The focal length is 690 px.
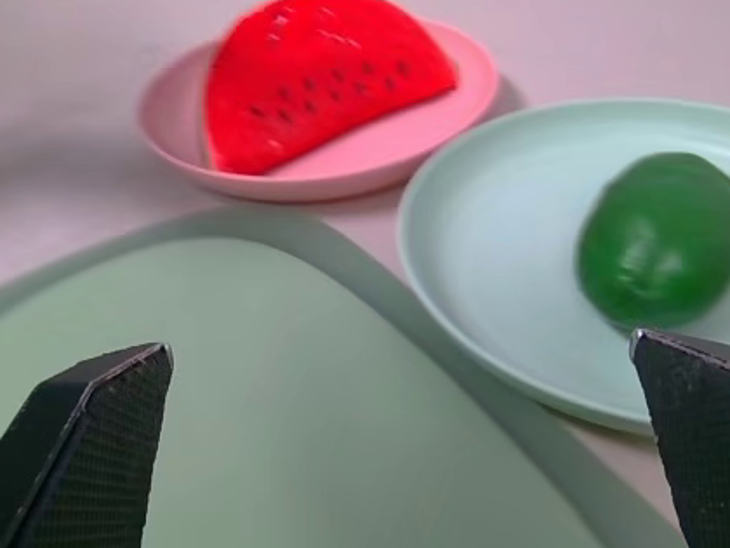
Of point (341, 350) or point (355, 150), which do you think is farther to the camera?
point (355, 150)

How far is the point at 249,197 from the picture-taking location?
12.24 inches

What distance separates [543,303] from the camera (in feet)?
0.804

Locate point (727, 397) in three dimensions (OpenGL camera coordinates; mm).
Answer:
(41, -14, -79)

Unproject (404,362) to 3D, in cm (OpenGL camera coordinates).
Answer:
(1.3, -3.0, -23.2)

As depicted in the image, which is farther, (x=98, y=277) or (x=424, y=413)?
(x=98, y=277)

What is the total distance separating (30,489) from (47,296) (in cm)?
24.1

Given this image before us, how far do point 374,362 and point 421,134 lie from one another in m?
0.144

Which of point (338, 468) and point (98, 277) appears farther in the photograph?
point (98, 277)

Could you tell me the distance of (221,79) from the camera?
34.0 cm

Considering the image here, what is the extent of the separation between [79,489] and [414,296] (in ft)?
0.640

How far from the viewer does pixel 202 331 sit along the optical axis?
0.254 metres

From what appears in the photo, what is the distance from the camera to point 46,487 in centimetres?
6.0

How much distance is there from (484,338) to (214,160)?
0.168 metres

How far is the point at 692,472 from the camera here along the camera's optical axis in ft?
0.282

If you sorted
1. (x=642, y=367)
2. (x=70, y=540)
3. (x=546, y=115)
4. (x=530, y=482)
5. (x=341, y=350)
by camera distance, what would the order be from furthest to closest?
1. (x=546, y=115)
2. (x=341, y=350)
3. (x=530, y=482)
4. (x=642, y=367)
5. (x=70, y=540)

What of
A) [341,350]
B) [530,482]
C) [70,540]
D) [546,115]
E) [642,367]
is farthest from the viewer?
[546,115]

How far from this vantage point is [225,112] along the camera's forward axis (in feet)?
1.097

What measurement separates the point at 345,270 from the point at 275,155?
0.090 meters

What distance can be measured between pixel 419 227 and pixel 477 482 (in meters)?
0.110

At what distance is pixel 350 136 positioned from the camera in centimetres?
34.7

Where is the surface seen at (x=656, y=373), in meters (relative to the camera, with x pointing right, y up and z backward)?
(0.041, -0.014, -0.096)

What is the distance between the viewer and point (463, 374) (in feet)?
0.739
